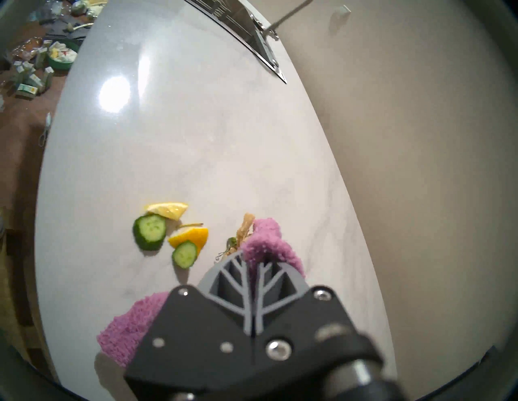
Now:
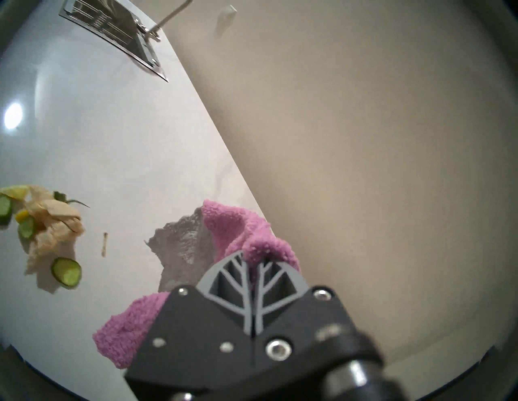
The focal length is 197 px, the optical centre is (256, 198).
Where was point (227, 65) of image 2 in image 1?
[340, 67]
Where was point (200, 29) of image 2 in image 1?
[312, 28]
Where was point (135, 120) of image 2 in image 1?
[267, 128]
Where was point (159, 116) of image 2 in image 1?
[284, 122]
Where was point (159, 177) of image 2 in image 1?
[288, 191]
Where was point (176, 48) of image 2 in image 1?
[286, 46]
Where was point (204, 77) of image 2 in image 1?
[313, 78]
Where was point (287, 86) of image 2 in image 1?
[407, 95]
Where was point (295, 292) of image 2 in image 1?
on the gripper
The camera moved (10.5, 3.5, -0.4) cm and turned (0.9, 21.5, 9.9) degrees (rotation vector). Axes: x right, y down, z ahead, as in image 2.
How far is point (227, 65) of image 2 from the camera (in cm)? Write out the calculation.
Match in image 1: (340, 67)
Lens distortion: too large to triangulate
Depth ≈ 101.4 cm
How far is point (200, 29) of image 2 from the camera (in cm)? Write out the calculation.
Match in image 1: (312, 28)
Lens distortion: too large to triangulate
Depth ≈ 106.3 cm
